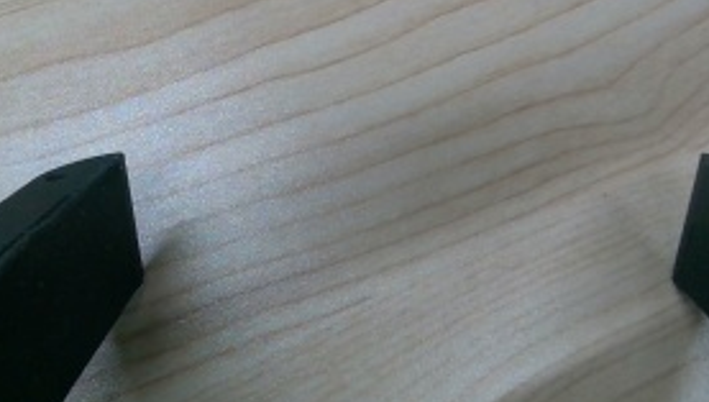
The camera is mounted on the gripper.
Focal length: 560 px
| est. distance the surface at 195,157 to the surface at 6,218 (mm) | 42 |
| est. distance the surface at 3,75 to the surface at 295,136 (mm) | 61 |
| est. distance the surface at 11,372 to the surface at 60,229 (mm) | 17 |
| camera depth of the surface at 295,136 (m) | 0.107 |
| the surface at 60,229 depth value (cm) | 6.7 |
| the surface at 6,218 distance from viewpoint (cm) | 6.6 |
